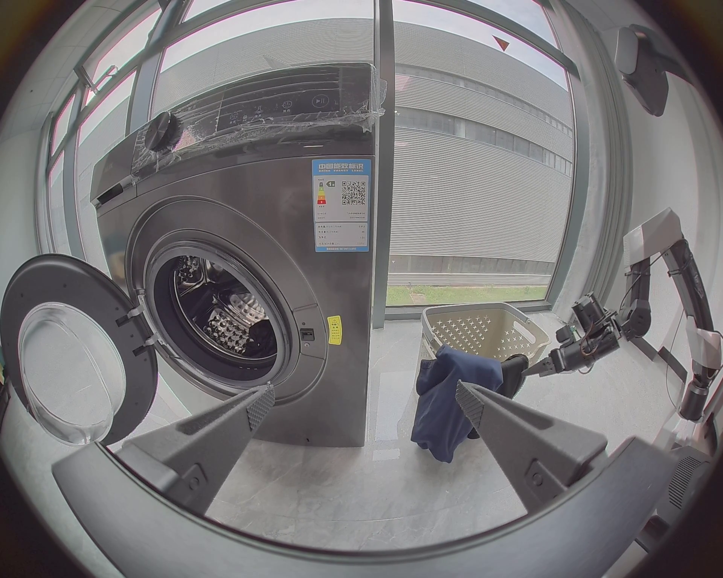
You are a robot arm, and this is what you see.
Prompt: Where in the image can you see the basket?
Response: column 483, row 331

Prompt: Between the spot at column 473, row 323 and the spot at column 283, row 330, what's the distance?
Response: Around 633 mm

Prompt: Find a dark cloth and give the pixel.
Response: column 258, row 335

